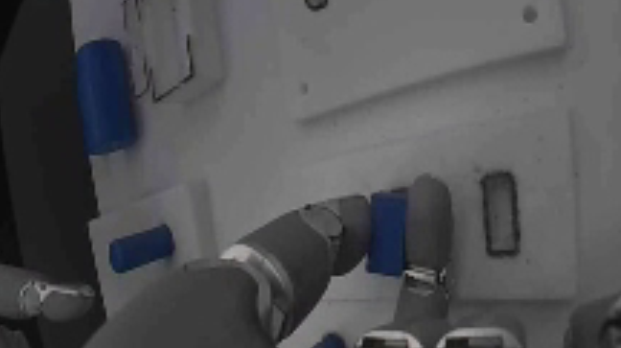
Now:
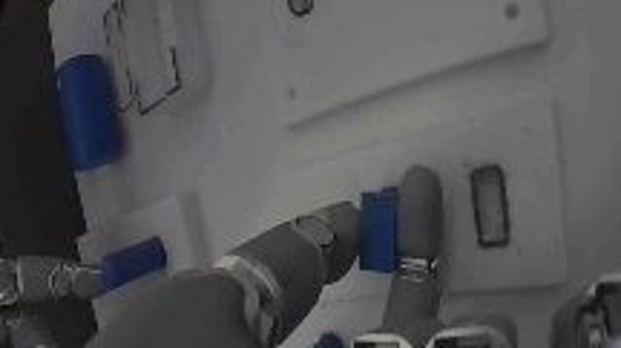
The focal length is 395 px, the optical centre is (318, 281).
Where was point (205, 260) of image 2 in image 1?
[213, 251]
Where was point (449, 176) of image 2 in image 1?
[460, 182]
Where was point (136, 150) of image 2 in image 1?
[149, 137]
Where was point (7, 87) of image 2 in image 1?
[27, 67]
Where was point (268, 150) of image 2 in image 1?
[280, 144]
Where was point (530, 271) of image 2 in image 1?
[538, 284]
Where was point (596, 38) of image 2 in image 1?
[615, 48]
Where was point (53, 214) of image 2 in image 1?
[66, 196]
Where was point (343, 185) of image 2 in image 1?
[353, 183]
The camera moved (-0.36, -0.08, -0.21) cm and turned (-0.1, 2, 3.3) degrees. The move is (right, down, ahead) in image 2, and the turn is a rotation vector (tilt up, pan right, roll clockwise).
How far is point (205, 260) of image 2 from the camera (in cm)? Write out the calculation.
Match in image 1: (213, 251)
Lens distortion: small
Without the rotation = (213, 251) rotated by (0.1, -2, -3.3) degrees = (196, 257)
Disparity in x = 196 - 205 = -9 px, too small to triangulate
Estimated depth ≈ 20.7 cm
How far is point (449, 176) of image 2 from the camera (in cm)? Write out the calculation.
Match in image 1: (460, 182)
Lens distortion: too large to triangulate
Estimated depth ≈ 12.9 cm
